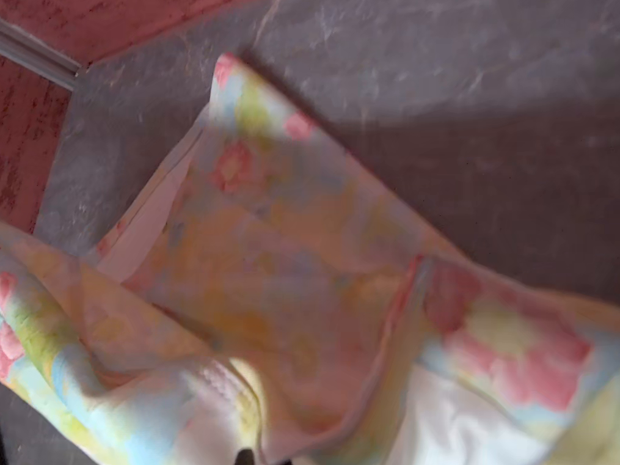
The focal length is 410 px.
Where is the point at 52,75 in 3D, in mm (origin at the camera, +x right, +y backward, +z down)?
(-427, -631, -242)

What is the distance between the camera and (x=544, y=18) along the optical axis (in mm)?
232

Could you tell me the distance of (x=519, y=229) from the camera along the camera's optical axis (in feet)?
0.702

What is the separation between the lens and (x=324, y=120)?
301 millimetres

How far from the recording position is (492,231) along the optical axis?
0.221 m

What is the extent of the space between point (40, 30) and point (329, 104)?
53.7 centimetres

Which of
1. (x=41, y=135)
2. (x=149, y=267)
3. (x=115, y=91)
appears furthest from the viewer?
(x=41, y=135)

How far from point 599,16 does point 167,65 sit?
389 millimetres

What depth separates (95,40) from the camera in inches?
22.55

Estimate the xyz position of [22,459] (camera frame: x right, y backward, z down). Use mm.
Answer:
(-346, -445, 254)

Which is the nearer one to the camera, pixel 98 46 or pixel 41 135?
pixel 98 46

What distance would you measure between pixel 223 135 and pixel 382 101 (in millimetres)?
146

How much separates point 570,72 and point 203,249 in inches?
10.17

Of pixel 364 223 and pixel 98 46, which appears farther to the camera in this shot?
pixel 98 46

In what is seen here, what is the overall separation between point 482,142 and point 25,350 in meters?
0.256

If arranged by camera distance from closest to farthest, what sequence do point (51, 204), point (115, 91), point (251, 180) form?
point (251, 180) < point (115, 91) < point (51, 204)

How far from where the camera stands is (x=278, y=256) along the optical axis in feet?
0.947

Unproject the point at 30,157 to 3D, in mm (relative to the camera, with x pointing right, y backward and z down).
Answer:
(-468, -630, -116)

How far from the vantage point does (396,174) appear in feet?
0.848

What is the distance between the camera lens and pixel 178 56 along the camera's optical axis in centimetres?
44.6

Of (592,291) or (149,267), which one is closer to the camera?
(592,291)

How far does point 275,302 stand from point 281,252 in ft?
0.110

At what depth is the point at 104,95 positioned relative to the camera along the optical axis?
541 mm
